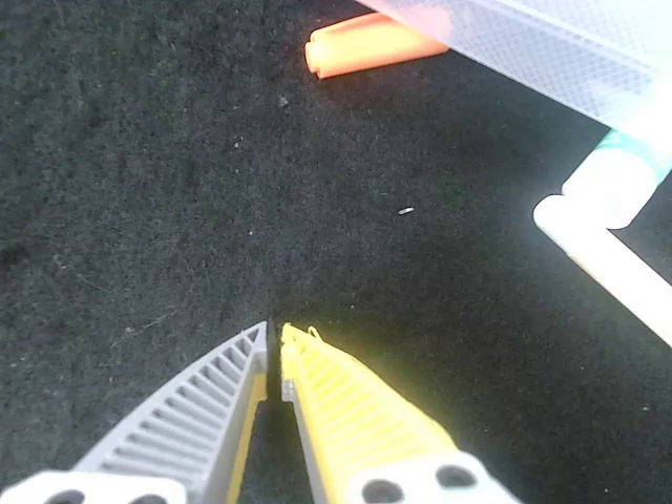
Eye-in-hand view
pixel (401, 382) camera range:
139 mm.
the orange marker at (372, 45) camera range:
142 mm.
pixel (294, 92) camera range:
146 mm.
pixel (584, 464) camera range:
139 mm.
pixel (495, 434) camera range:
139 mm.
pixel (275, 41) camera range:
147 mm.
